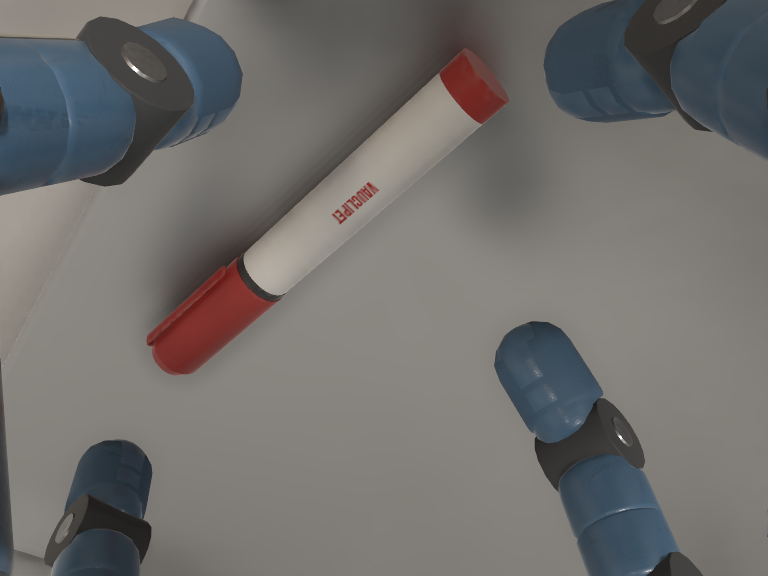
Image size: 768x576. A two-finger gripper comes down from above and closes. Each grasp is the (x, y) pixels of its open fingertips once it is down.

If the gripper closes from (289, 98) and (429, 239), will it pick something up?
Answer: Yes

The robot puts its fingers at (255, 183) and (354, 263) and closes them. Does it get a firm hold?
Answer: Yes

